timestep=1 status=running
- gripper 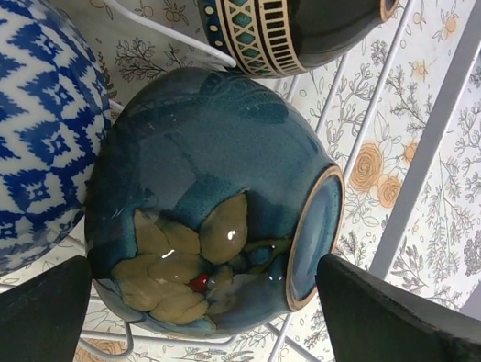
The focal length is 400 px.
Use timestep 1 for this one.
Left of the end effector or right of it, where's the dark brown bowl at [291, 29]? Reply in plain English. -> Relative to the end effector, the dark brown bowl at [291, 29] falls on the right.
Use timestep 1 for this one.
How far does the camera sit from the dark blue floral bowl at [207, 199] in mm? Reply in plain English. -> Seen from the camera, the dark blue floral bowl at [207, 199] lies at a depth of 128 millimeters.
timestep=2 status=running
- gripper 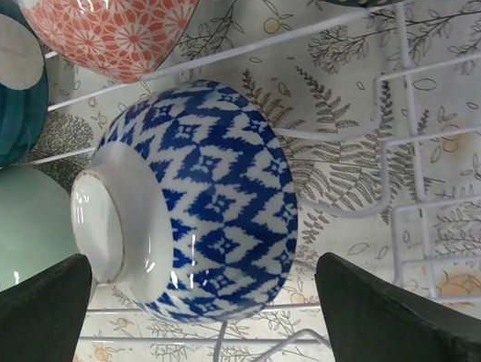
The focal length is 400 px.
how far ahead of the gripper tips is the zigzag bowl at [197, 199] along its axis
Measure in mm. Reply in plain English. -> Along the tool axis, the zigzag bowl at [197, 199] sits beyond the tool tip by 12 millimeters.
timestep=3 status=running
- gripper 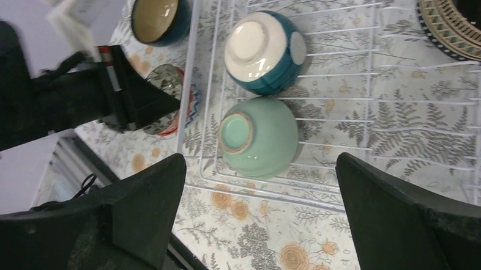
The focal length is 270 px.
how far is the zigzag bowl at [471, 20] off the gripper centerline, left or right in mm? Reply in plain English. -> Compared with the fingertips, the zigzag bowl at [471, 20] sits off to the side by 171 millimeters to the right.
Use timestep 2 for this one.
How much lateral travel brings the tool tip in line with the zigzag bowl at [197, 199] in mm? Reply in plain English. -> The left/right displacement of the zigzag bowl at [197, 199] relative to the tool tip is 2 millimeters to the left.
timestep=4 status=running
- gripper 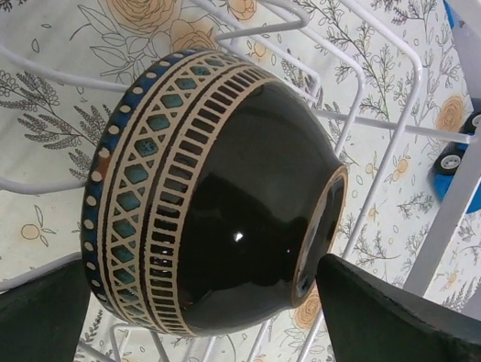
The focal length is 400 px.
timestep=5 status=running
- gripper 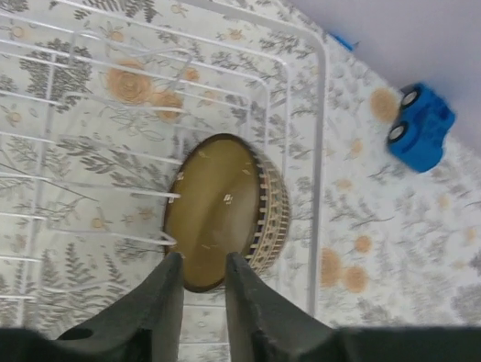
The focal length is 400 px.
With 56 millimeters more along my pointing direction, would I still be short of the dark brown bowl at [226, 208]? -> Yes
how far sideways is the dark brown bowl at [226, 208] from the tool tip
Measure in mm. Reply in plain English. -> Centering the tool tip on the dark brown bowl at [226, 208] calls for a sideways translation of 15 millimeters to the right.
